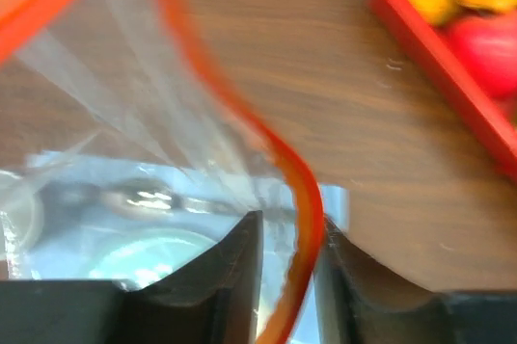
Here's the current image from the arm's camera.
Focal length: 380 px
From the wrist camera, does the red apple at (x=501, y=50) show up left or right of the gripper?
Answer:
right
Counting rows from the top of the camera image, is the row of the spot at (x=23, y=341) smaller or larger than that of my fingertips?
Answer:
larger
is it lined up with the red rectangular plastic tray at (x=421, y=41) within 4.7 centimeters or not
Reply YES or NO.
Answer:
NO
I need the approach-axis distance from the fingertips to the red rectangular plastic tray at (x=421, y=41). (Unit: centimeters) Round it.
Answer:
18 centimeters
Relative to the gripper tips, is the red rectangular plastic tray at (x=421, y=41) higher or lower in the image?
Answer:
higher
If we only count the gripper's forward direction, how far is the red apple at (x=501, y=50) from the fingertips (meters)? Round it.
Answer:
0.18 meters
